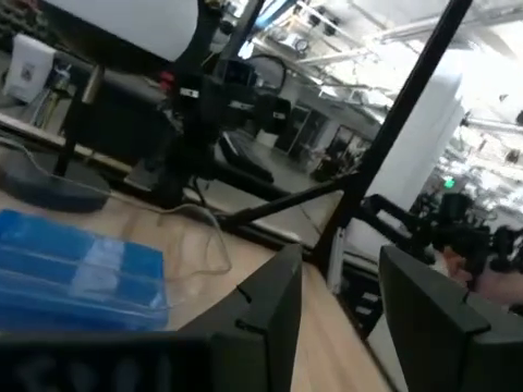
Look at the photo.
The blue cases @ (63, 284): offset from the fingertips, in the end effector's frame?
The gripper should go 0.227 m to the left, 0.119 m down and 0.164 m forward.
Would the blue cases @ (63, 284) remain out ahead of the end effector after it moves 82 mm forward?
yep
